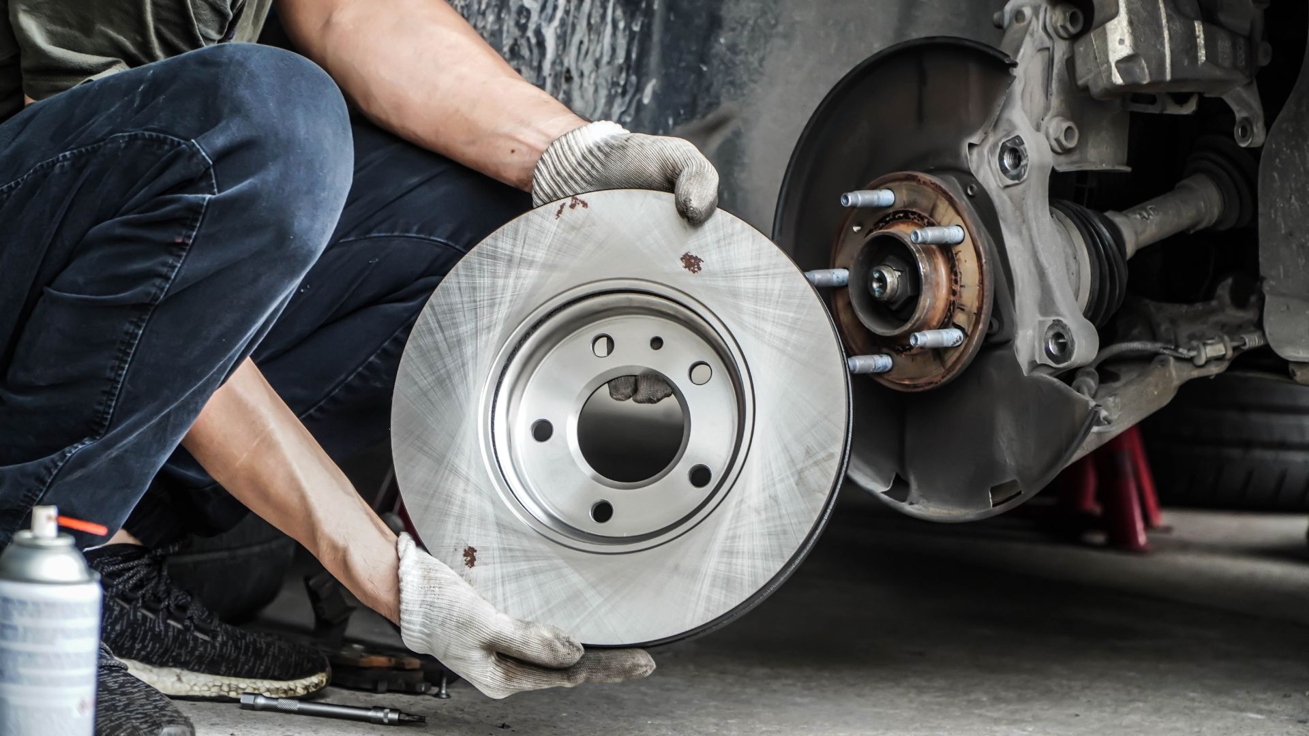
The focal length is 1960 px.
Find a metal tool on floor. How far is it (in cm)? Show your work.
Position in the image: (330, 710)
Opposite edges: (241, 701), (425, 720)
Apparent size = sqrt((425 - 241)**2 + (720 - 701)**2) = 185 px
Physical size ~ 12.7 cm
Depth = focal length * physical size / apparent size = 1960 * 12.7 / 185 = 134.6 cm
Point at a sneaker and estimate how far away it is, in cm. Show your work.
Position in the image: (191, 636)
Opposite edges: (86, 561), (307, 694)
Apparent size = sqrt((307 - 86)**2 + (694 - 561)**2) = 258 px
Physical size ~ 18.4 cm
Depth = focal length * physical size / apparent size = 1960 * 18.4 / 258 = 139.8 cm
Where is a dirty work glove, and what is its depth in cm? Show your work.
Position in the image: (495, 636)
Opposite edges: (401, 595), (644, 676)
Apparent size = sqrt((644 - 401)**2 + (676 - 595)**2) = 256 px
Physical size ~ 16.5 cm
Depth = focal length * physical size / apparent size = 1960 * 16.5 / 256 = 126.3 cm
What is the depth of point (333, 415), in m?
1.516
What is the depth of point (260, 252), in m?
1.235
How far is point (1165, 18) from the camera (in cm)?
140.0
